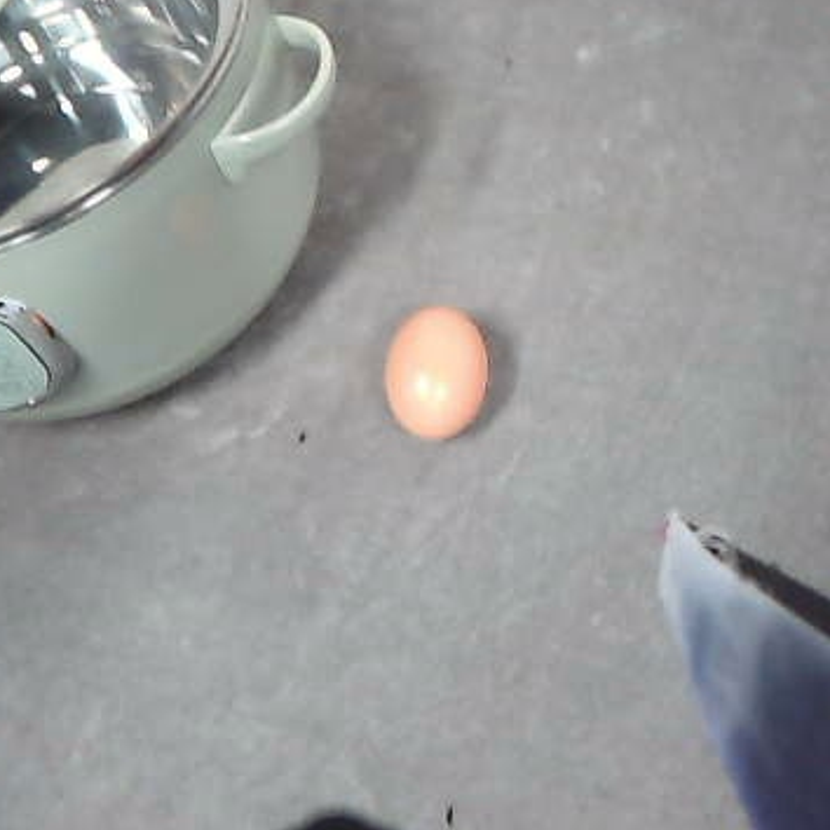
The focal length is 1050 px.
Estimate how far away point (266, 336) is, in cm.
49.4
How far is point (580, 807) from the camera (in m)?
0.359
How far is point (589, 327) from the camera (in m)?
0.456
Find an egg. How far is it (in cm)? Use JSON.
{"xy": [439, 357], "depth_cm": 42.4}
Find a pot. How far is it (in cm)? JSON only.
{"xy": [17, 132], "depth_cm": 54.3}
